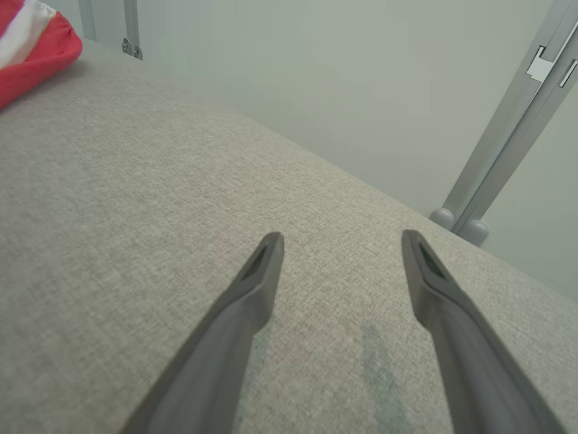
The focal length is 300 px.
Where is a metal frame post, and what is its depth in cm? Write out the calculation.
Location: (524, 114)
Edges: (504, 95), (549, 122)
Size in the image = √((549 - 504)² + (122 - 95)²) = 52 px
True size ≈ 6.7 cm
Depth = focal length · true size / size in the image = 300 · 6.7 / 52 = 38.7 cm
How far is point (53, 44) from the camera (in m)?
0.244
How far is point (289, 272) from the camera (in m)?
0.131
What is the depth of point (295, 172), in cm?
21.2
